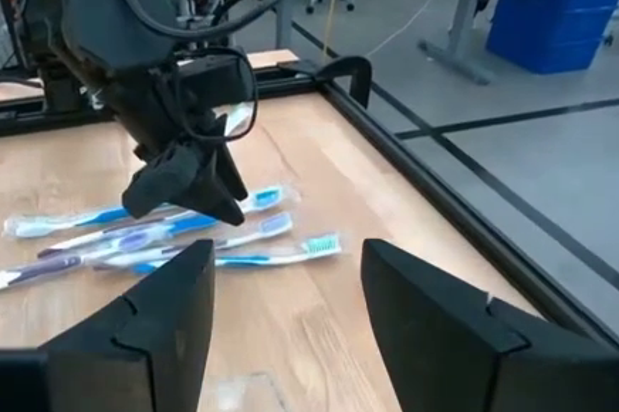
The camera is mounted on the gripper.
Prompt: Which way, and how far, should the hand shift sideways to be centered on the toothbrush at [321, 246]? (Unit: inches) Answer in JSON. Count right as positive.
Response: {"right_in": 2.4}

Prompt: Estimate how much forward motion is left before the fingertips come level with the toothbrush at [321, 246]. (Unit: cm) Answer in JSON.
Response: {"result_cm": 27.3}

